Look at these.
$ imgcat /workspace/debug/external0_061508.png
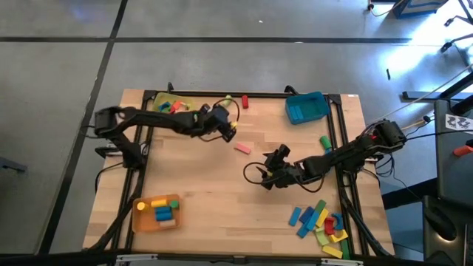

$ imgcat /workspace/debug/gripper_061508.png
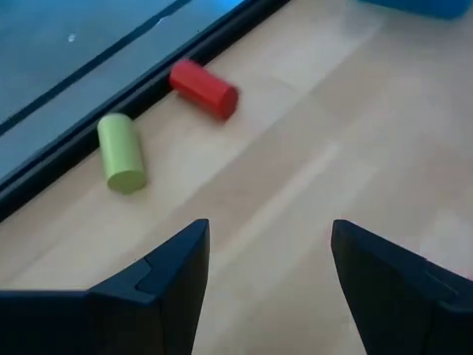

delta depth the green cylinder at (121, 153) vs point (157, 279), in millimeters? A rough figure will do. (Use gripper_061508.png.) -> 181 mm
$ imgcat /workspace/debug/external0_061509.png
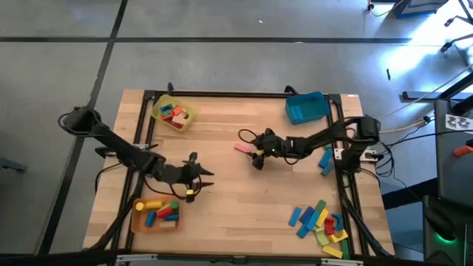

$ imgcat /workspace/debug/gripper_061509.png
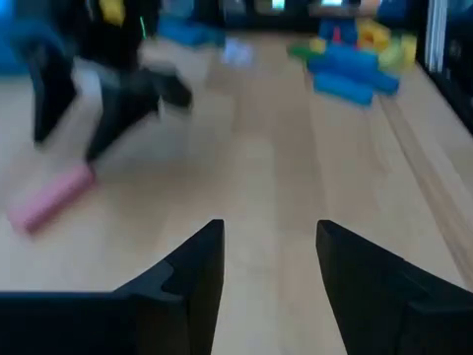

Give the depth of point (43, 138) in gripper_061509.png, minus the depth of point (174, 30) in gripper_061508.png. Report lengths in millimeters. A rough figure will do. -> -1235 mm
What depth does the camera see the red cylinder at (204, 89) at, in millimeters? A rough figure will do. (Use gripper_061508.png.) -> 269 mm
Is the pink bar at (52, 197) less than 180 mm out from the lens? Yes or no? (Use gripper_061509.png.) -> no
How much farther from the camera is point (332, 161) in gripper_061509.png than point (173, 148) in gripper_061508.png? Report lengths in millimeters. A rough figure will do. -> 57 mm
